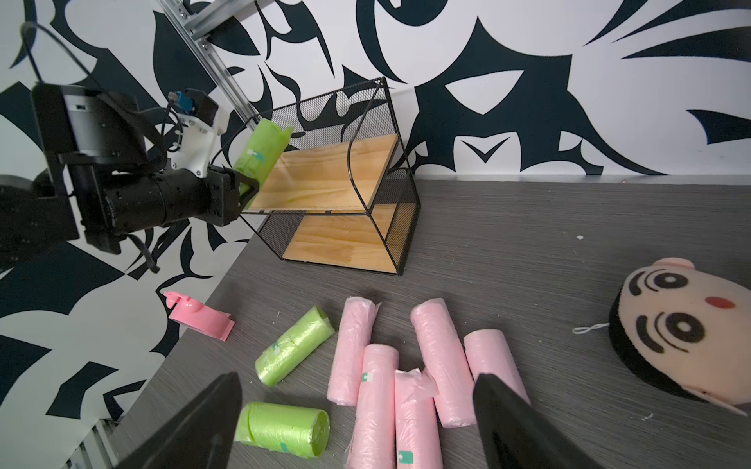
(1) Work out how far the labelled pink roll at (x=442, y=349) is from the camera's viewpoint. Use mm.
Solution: 333 millimeters
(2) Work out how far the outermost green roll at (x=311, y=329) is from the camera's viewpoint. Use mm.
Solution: 429 millimeters
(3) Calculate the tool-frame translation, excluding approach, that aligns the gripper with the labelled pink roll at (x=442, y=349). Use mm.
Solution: 100 millimeters to the right, 180 millimeters down
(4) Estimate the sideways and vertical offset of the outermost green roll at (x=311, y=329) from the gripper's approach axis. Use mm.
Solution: 84 millimeters to the left, 230 millimeters down
